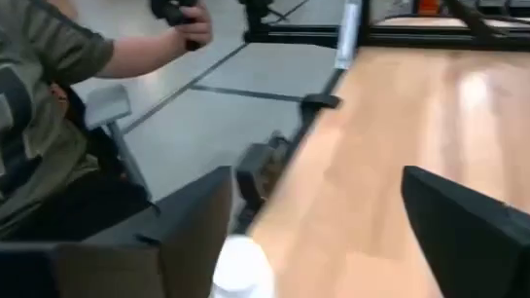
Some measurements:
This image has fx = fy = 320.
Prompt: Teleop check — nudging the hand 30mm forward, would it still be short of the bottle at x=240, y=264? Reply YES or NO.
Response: YES

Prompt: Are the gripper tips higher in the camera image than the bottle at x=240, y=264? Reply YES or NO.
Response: YES

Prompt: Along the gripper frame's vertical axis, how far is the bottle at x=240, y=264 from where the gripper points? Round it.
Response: 9cm down

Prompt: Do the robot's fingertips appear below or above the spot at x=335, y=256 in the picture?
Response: above

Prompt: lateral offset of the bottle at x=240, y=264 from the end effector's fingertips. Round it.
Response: 4cm to the left

